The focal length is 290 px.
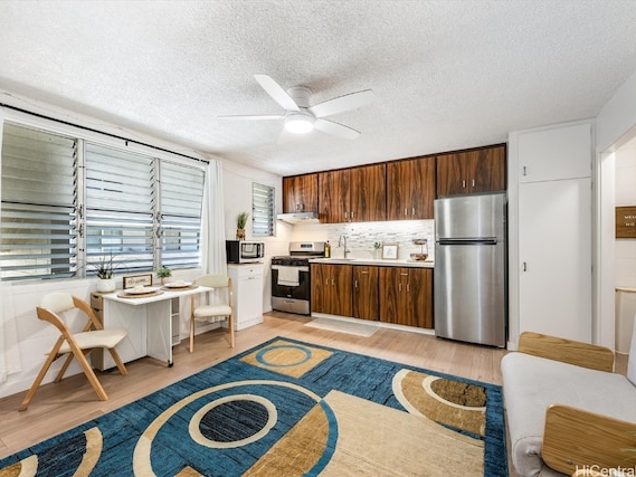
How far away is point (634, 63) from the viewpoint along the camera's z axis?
210cm

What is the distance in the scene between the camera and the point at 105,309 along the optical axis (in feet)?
8.92

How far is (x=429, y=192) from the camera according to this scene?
4214 millimetres

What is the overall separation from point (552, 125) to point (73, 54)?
435 centimetres

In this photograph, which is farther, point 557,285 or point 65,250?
point 557,285

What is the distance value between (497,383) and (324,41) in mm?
3029

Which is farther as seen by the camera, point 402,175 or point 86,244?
point 402,175

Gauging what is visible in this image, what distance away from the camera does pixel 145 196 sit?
3.41 metres

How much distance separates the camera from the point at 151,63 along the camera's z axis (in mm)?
1974

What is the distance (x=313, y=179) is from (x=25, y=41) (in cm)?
393

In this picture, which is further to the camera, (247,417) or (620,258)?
(620,258)

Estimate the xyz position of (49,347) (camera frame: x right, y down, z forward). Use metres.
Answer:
(-2.40, 0.98, 2.55)

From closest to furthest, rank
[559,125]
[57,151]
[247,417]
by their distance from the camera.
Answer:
[247,417]
[57,151]
[559,125]

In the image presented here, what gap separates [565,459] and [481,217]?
9.21 feet

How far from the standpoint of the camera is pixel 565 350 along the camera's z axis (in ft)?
6.63

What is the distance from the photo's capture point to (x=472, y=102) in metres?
2.64

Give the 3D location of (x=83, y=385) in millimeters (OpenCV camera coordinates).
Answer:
(-2051, 1287, 2496)

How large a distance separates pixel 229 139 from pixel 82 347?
8.31ft

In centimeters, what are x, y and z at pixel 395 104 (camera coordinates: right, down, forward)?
(68, -119, 263)

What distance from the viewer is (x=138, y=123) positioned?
3.01 metres

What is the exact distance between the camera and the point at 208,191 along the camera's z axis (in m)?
3.99

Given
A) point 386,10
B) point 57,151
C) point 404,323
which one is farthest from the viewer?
point 404,323

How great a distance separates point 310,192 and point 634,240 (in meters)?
4.27
